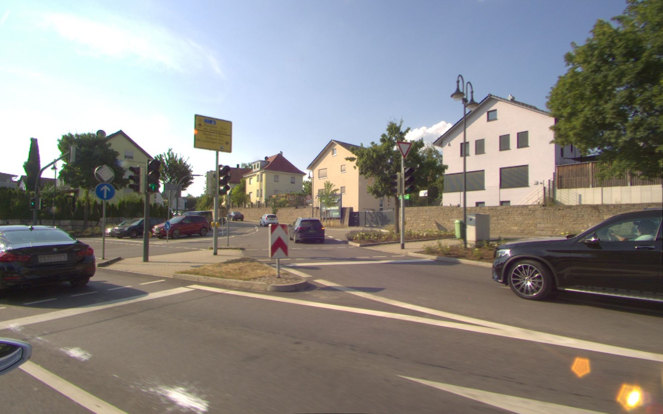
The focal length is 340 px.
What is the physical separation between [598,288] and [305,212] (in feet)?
137

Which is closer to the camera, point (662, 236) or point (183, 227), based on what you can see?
point (662, 236)

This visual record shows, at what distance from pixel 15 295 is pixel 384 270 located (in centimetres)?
834

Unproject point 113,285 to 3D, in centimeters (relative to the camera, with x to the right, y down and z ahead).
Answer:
(-503, 159, 779)

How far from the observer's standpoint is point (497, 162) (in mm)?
31023

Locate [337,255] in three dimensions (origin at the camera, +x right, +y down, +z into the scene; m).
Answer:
(0.21, 1.58, 13.26)

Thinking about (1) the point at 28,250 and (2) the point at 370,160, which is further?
(2) the point at 370,160

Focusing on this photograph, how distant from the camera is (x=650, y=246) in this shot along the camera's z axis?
5069mm

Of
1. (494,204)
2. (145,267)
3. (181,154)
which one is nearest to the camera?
(145,267)

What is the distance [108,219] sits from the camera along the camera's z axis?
3471 centimetres

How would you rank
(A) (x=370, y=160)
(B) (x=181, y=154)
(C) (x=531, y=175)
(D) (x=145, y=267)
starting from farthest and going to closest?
(B) (x=181, y=154)
(C) (x=531, y=175)
(A) (x=370, y=160)
(D) (x=145, y=267)

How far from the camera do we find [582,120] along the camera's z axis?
9843 millimetres

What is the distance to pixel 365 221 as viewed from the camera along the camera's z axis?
3728 centimetres

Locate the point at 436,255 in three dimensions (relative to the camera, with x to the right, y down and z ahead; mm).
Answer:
(3650, 1431, 11874)

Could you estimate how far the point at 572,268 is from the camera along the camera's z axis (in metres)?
5.67

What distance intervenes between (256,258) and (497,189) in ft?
86.1

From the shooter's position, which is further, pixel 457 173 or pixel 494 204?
pixel 457 173

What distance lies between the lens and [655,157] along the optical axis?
9532 mm

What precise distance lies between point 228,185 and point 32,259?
34.1ft

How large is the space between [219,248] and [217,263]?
6.38 meters

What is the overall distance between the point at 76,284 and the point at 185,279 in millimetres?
2355

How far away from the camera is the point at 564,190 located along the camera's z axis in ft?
82.5

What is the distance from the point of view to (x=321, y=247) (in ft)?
54.2
